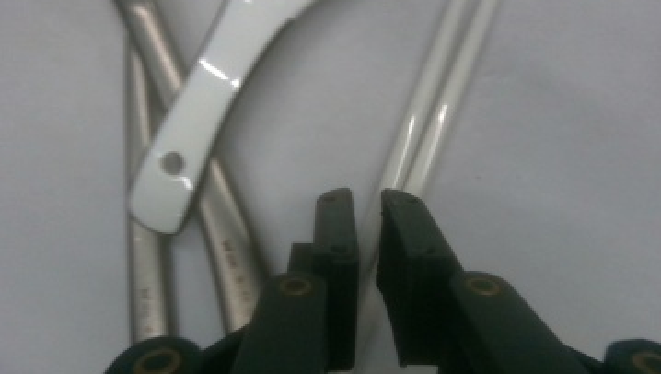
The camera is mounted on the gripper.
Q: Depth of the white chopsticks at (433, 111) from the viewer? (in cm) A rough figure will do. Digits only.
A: 12
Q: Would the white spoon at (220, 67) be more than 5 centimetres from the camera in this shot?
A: yes
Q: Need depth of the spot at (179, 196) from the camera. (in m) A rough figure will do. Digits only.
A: 0.11
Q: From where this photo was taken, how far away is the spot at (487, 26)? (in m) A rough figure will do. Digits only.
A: 0.12
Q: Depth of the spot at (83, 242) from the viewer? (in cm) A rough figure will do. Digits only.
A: 12
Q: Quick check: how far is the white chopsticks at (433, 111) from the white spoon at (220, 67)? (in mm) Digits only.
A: 62
